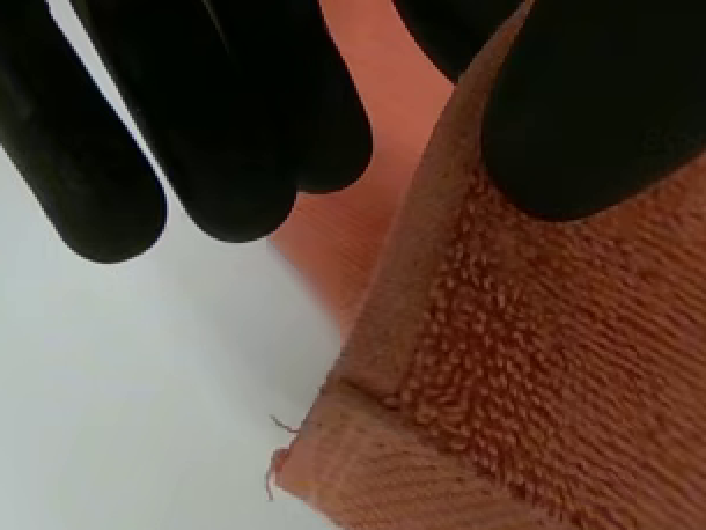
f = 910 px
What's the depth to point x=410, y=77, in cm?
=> 31.1 cm
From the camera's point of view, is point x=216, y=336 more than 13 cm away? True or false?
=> True
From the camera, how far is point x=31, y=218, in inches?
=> 16.6 in
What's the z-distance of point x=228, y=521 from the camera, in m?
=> 0.286 m
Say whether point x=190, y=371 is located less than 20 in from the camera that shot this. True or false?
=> True
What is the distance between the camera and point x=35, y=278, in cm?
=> 39.5 cm
